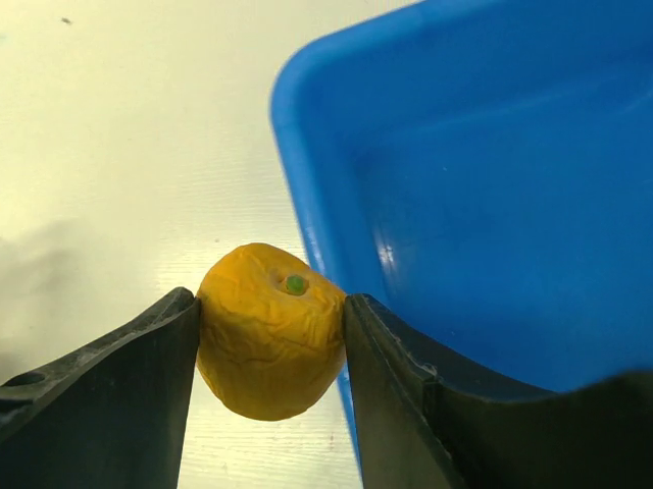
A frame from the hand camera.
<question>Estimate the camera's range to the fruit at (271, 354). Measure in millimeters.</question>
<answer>Approximately 130 mm.</answer>
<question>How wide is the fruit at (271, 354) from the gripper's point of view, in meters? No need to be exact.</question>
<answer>0.04 m or so.</answer>
